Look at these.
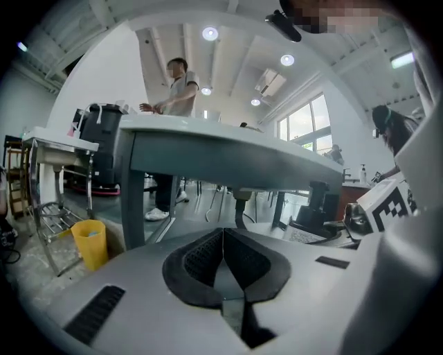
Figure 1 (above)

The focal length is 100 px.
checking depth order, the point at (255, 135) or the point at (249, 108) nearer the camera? The point at (255, 135).
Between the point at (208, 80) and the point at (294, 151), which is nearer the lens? The point at (294, 151).
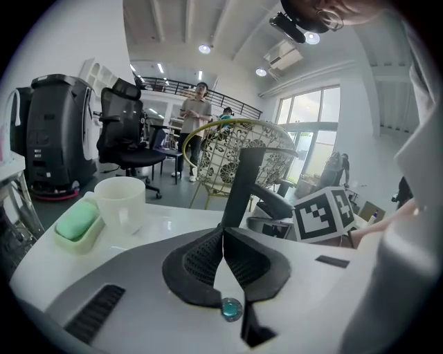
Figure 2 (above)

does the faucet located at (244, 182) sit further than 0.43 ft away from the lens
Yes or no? Yes.
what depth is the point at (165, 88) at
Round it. About 13 ft.
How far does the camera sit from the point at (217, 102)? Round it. About 15 ft.
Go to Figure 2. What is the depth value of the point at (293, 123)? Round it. About 12 ft.
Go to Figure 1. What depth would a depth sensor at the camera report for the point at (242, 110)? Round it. About 18 ft.
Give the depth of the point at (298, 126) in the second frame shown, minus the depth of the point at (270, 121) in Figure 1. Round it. -6 ft.
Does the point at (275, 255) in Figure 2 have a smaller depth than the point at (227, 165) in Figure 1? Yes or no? Yes.
